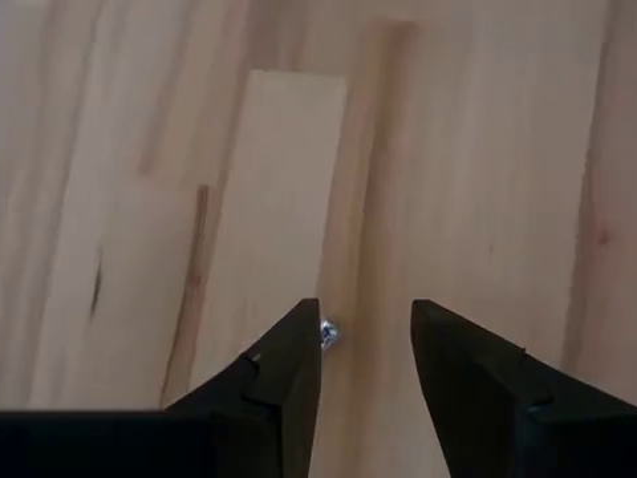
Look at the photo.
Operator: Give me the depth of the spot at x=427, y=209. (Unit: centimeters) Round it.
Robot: 16 centimetres
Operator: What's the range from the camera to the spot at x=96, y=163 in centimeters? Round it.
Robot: 18 centimetres
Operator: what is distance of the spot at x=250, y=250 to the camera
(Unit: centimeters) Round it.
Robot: 17 centimetres
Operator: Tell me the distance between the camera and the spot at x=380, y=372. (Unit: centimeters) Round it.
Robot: 16 centimetres
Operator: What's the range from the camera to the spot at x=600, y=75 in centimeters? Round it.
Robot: 16 centimetres
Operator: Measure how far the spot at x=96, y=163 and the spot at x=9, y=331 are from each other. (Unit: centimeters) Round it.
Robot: 8 centimetres
